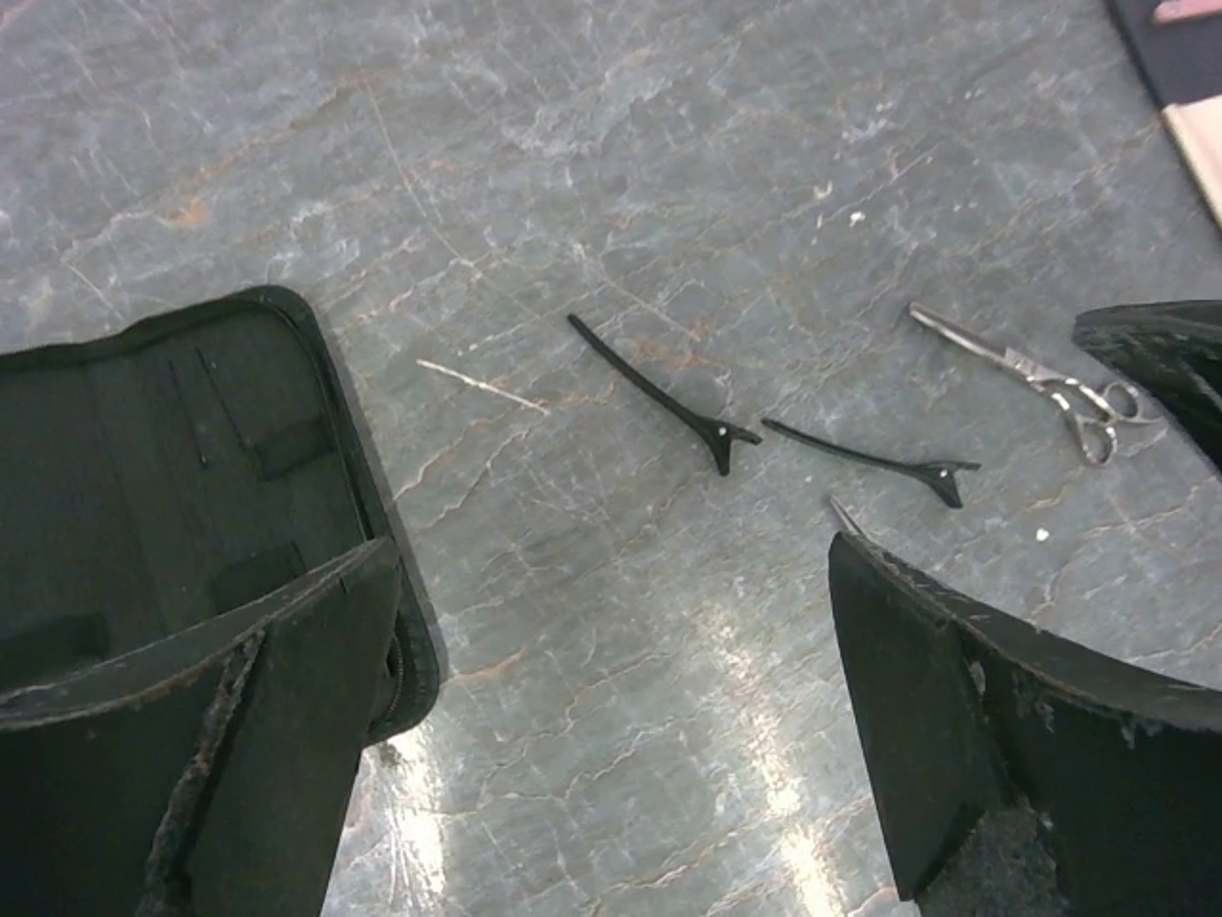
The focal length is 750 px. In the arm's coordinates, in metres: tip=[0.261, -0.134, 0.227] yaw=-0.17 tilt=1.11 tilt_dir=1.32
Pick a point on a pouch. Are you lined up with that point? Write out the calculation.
Pouch: at (155, 480)
Going straight down, the gripper lands at: (552, 601)
Offset right in the picture ~ -0.181 m
Offset up in the picture ~ 0.053 m
Picture right, in the arm's axes = (cos(yaw), sin(yaw)) = (cos(-0.17), sin(-0.17)) = (0.986, -0.169)
Picture up, in the arm's axes = (-sin(yaw), cos(yaw)) = (0.169, 0.986)
Move = offset right * picture right + offset up * picture up = -0.181 * (0.986, -0.169) + 0.053 * (0.169, 0.986) = (-0.170, 0.083) m
New position = tip + move = (0.261, -0.134) + (-0.170, 0.083) = (0.091, -0.051) m
Length of the move = sqrt((-0.170)**2 + 0.083**2) = 0.189 m
Lined up (within 0.02 m)? 0.189 >= 0.02, so no
